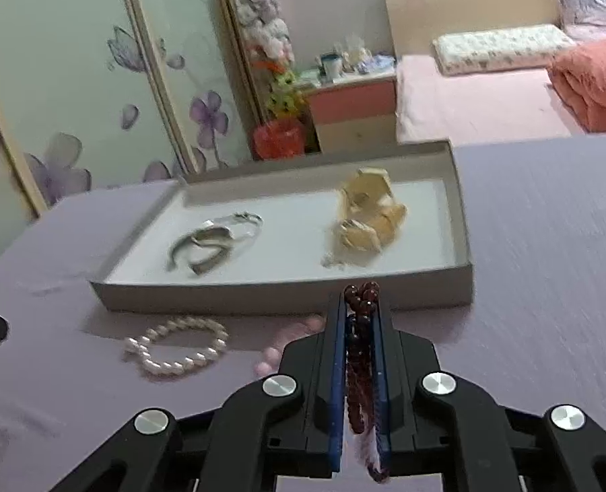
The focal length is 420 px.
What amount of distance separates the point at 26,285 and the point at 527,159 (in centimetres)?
63.3

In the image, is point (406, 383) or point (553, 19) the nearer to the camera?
point (406, 383)

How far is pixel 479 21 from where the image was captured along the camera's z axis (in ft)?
5.828

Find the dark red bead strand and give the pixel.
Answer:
[359, 369]

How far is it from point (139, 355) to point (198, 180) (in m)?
0.260

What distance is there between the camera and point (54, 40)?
1.033m

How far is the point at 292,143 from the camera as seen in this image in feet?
6.763

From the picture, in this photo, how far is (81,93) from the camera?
1180mm

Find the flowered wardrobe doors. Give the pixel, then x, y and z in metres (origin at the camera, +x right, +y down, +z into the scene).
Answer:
(23, 32), at (-0.859, -0.583, 0.902)

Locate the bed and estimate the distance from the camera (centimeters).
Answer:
(467,93), 140.9 centimeters

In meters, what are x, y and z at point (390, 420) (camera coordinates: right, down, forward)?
(0.015, 0.032, 0.070)

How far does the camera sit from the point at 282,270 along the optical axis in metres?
0.350

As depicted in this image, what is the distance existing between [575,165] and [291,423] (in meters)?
0.411

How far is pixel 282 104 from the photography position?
216.9cm

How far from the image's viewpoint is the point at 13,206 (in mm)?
902

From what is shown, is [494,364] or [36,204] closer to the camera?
[494,364]

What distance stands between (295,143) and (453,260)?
6.061ft

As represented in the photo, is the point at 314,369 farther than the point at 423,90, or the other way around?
the point at 423,90

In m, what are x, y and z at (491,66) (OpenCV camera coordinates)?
(0.803, -0.767, 1.534)

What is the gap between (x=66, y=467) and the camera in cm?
23.0
